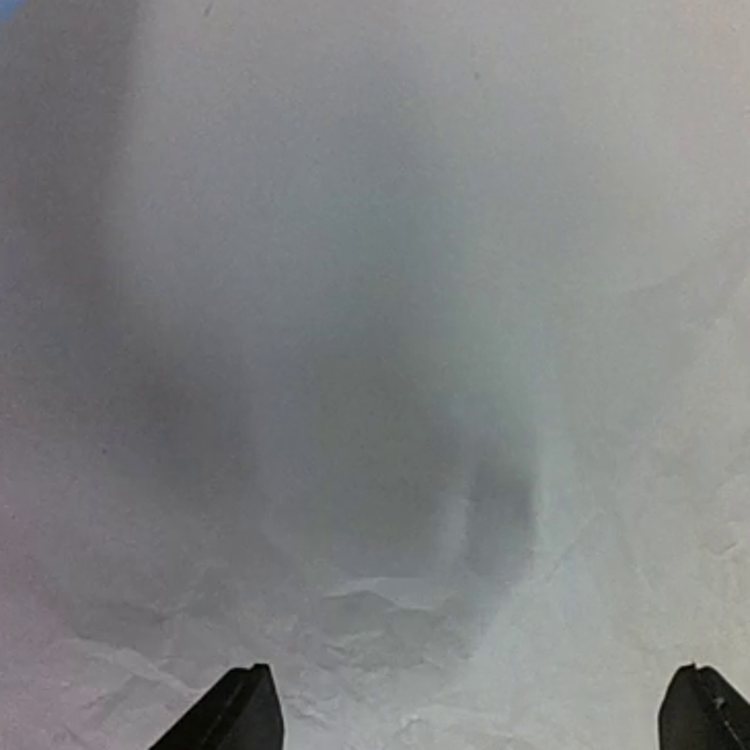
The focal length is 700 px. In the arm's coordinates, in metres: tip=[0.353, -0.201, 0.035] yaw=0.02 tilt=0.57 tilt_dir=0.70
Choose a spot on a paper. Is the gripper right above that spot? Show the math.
Paper: at (426, 292)
Spot straight below the gripper: (403, 611)
Gap right in the image ≈ 0.005 m
Gap up in the image ≈ 0.059 m
Image right, in the arm's axes = (cos(yaw), sin(yaw)) = (cos(0.02), sin(0.02)) = (1.000, 0.020)
Image up, in the arm's axes = (-sin(yaw), cos(yaw)) = (-0.020, 1.000)
Move = gap right * image right + gap up * image up = 0.005 * (1.000, 0.020) + 0.059 * (-0.020, 1.000) = (0.004, 0.059) m
New position = tip + move = (0.353, -0.201) + (0.004, 0.059) = (0.357, -0.142) m
Length of the move = sqrt(0.004^2 + 0.059^2) = 0.059 m
Lined up (within 0.02 m)? 0.059 >= 0.02, so no
